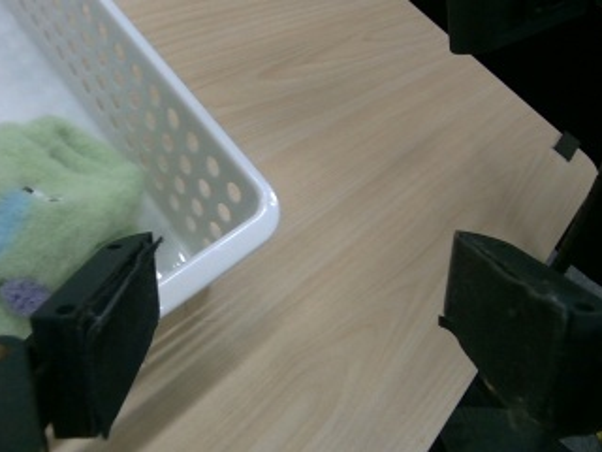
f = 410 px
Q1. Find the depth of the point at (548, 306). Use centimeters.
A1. 6.6 centimeters

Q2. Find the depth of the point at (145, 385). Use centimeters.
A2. 18.0 centimeters

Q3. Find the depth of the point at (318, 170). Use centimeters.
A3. 29.4 centimeters

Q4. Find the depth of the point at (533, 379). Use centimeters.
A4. 7.0 centimeters

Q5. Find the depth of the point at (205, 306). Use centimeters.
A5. 21.0 centimeters

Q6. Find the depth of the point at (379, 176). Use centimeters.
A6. 31.7 centimeters

